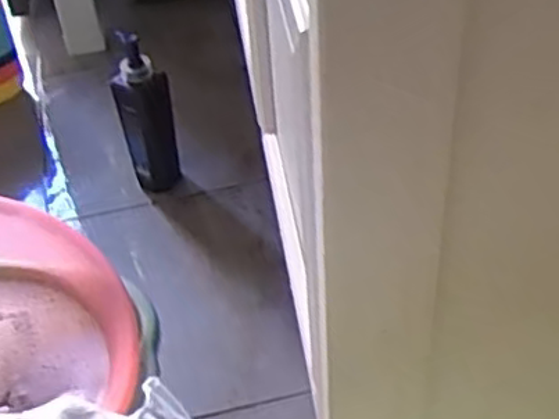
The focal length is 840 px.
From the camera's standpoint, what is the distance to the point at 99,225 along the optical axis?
1378mm

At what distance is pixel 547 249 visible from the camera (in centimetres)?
45.8

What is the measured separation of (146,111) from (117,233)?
20.7 centimetres

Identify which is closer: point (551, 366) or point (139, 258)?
point (551, 366)

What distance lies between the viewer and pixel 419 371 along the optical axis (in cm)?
49.2

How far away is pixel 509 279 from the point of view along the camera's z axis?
46.9cm

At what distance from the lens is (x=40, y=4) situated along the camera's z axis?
70.28 inches

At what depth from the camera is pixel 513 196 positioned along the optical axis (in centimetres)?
43.5

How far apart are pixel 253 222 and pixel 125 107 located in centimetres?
28.1

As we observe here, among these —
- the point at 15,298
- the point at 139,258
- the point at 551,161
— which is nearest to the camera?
the point at 551,161

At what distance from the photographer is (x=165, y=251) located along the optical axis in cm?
132.5

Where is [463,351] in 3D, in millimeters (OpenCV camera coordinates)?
(105, 81, 488)

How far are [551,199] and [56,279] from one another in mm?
682

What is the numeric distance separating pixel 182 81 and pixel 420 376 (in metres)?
1.087

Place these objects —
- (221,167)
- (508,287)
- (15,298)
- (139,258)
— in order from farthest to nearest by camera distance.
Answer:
(221,167)
(139,258)
(15,298)
(508,287)

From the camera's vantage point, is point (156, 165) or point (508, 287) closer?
point (508, 287)

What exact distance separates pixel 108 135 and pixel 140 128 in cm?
16.9

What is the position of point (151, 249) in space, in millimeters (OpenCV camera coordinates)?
(-204, 63, 1328)

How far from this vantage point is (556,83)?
1.239 feet

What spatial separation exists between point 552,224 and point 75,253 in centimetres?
64.7

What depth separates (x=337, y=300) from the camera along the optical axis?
47.7 cm

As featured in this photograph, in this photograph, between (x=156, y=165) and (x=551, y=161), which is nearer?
(x=551, y=161)

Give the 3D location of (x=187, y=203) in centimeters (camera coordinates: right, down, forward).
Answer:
(-15.8, -1.1, 143.5)
